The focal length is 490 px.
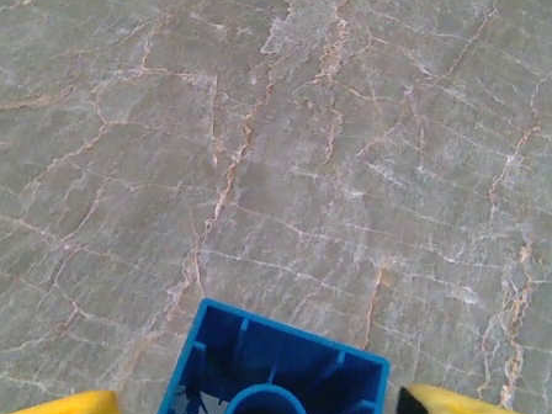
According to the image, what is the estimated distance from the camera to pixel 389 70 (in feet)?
0.577

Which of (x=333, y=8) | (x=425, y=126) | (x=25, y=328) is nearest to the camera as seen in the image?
(x=25, y=328)

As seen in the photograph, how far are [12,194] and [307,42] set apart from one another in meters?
0.111

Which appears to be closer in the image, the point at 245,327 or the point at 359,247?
the point at 245,327

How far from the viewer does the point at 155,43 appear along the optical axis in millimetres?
166

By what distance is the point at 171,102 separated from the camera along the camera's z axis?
6.03 inches

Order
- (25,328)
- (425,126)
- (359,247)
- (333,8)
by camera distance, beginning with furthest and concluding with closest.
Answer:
(333,8), (425,126), (359,247), (25,328)

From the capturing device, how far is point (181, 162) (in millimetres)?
142

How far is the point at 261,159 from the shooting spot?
14.7 cm

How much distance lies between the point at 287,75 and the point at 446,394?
116 mm

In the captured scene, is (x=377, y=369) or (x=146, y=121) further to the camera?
(x=146, y=121)

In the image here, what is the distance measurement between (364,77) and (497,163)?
2.07 inches

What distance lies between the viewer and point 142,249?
12.5cm

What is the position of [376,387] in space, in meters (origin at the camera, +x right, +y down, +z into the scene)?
(0.016, 0.028, 0.074)

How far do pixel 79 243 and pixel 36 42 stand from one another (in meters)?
0.078

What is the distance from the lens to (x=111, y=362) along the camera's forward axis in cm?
10.9

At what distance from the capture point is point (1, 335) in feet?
0.355

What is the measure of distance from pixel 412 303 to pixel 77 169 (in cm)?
9.9

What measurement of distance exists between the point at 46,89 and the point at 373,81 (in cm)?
10.8

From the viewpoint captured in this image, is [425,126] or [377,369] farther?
[425,126]

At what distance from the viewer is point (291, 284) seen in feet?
0.416

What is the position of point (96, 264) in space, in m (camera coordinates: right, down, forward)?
(-0.046, 0.015, 0.121)

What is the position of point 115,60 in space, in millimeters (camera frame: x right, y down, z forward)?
(-53, -48, 159)
